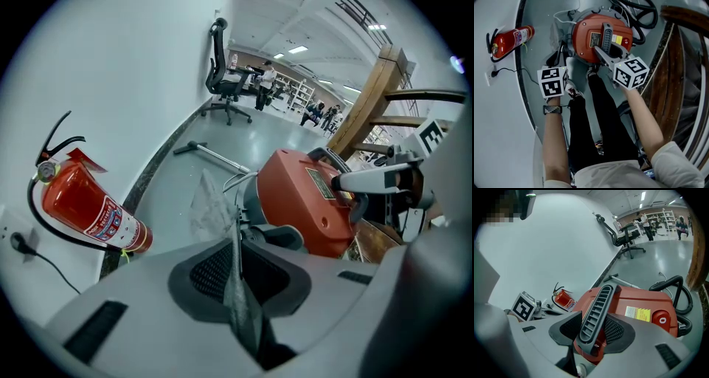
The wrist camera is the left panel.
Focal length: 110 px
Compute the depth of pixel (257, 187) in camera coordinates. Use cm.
19.0 cm

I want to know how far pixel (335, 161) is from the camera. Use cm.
13.9 cm

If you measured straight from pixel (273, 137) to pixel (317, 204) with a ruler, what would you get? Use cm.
140.7 cm

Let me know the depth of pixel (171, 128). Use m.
0.692 m

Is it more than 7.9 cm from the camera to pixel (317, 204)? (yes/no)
yes

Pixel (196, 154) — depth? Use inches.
29.4 in

